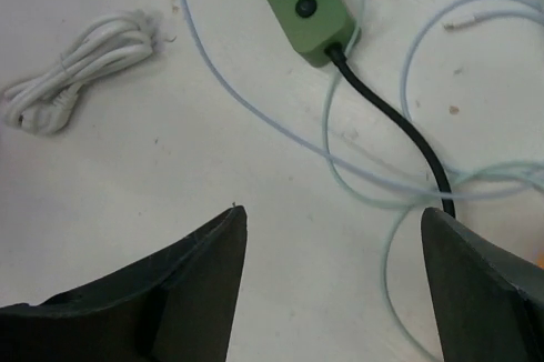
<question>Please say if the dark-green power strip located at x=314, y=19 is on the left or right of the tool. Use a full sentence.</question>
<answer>Relative to the end effector, the dark-green power strip located at x=314, y=19 falls on the left.</answer>
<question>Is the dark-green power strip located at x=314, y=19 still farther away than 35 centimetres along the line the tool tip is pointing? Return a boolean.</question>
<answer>False</answer>
